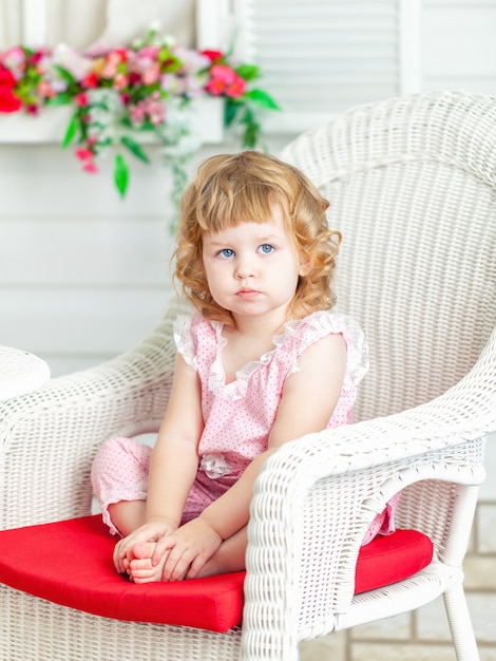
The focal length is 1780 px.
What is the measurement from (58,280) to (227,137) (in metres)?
0.57

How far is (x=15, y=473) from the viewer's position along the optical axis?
2.87 metres

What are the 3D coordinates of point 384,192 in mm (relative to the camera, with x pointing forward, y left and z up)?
(3277, -252, 254)

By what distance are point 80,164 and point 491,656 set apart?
1.51 m

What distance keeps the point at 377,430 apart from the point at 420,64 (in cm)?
190

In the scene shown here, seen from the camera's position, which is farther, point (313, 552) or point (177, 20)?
point (177, 20)

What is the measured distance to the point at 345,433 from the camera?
7.40 ft

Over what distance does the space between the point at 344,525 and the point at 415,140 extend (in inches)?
43.5

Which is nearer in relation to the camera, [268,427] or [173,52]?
[268,427]

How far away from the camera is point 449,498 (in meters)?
2.86

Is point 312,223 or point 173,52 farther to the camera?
point 173,52

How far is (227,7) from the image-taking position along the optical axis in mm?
4148

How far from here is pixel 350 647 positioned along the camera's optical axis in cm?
402

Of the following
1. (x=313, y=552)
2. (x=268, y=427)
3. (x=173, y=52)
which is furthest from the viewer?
(x=173, y=52)

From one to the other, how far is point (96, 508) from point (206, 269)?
206 cm

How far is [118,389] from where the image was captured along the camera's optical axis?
309 centimetres

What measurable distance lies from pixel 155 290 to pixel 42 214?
1.09 ft

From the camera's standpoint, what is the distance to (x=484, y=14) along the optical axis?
13.1ft

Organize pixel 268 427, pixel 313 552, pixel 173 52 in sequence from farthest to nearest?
pixel 173 52
pixel 268 427
pixel 313 552

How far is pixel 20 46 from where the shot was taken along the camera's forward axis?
4.08 m

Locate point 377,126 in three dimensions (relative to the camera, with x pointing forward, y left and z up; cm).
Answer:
(328, -24, 38)

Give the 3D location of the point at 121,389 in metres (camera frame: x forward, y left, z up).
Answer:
(3.10, 0.22, -0.10)

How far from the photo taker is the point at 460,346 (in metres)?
3.05
